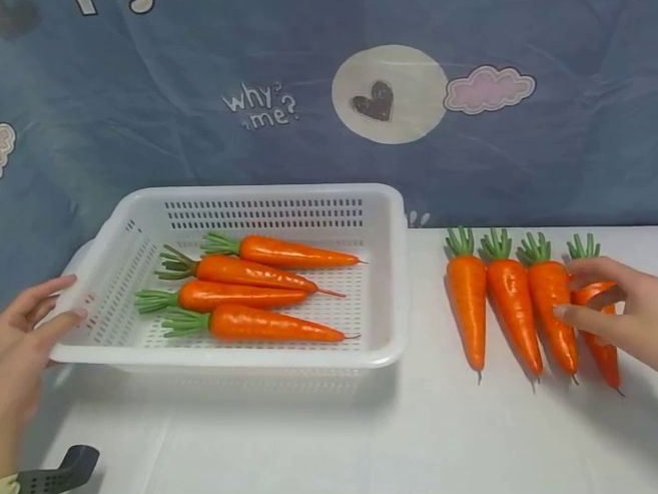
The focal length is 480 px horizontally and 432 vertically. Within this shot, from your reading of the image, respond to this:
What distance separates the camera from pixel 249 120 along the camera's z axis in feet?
1.885

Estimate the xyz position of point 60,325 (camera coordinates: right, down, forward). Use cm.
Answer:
(-24.6, 8.0, 44.5)

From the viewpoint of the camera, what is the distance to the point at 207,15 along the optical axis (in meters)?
0.483

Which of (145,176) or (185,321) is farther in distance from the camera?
(145,176)

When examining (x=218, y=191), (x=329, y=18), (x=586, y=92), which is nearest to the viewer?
(x=329, y=18)

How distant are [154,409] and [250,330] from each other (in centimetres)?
13.0

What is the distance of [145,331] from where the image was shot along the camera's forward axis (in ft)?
1.859

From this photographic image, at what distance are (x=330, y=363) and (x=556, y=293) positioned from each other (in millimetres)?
257

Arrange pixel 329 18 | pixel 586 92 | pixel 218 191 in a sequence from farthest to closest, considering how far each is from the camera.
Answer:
pixel 218 191, pixel 586 92, pixel 329 18

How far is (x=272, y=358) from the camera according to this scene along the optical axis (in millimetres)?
499

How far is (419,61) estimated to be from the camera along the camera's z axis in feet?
1.594

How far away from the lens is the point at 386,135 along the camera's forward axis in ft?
1.848

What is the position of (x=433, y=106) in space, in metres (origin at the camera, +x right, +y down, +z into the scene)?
(0.115, -0.171, 0.528)

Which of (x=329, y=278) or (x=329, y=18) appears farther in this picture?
(x=329, y=278)

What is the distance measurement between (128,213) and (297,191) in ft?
0.672

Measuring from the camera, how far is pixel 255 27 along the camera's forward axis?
48.3cm

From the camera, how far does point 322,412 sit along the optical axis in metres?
0.483

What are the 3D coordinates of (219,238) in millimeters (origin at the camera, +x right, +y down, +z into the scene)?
(-141, -13, 624)

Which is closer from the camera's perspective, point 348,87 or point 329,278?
point 348,87

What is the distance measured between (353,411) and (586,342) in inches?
9.88

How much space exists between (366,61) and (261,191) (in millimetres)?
220

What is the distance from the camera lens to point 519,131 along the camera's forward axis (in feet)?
1.811

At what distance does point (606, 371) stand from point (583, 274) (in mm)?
119
